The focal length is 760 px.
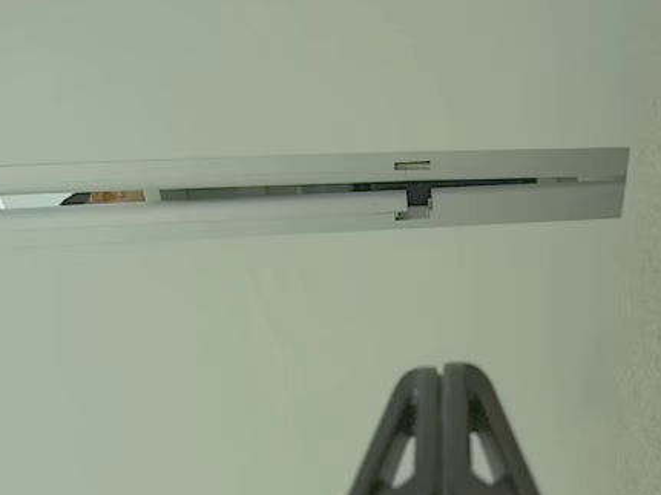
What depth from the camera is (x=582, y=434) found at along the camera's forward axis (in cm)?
88.8

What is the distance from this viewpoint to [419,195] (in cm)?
77.7

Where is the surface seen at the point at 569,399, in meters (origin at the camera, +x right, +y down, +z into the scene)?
(0.292, 0.184, 0.876)

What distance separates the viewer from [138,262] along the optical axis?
821 millimetres

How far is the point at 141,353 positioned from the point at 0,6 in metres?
0.371

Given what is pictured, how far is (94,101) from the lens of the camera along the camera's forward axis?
75.1cm

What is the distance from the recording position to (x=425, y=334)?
0.845 m

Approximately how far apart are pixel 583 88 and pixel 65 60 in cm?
48.0

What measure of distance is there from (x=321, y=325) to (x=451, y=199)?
20.5 centimetres

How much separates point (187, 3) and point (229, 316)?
322 mm

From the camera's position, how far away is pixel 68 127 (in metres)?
0.764

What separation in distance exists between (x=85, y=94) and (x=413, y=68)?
1.007 ft

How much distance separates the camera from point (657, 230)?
35.5cm

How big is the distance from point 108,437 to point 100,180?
33.0 centimetres

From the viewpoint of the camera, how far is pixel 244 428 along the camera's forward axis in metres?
0.912

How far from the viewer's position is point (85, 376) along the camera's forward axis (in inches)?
34.86

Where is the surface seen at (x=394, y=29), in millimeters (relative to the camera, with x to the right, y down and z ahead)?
(62, -195, 703)

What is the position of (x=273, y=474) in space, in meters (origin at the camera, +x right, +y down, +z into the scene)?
(-0.069, 0.288, 0.943)
